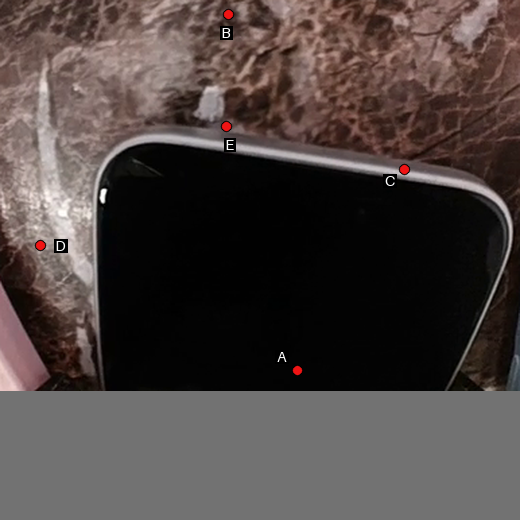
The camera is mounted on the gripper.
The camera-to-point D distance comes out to three inches.
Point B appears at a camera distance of three inches.
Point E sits three inches from the camera.
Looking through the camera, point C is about three inches away.
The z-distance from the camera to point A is three inches.
